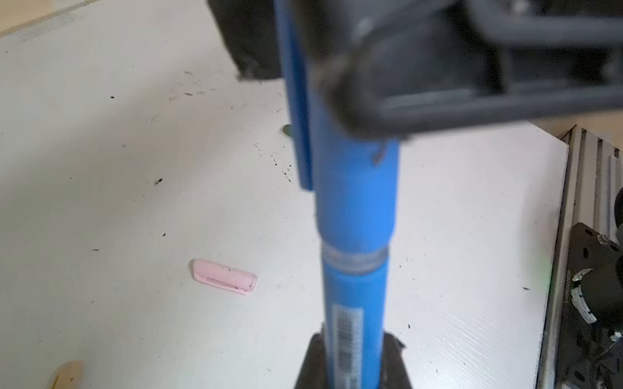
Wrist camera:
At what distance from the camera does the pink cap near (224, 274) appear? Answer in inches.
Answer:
12.8 in
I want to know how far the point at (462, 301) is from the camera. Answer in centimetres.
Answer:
34.7 cm
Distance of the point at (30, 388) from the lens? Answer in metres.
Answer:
0.281 m
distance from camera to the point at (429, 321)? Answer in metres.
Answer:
0.334 m
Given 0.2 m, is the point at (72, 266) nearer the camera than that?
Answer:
no
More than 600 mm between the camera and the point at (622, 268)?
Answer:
no
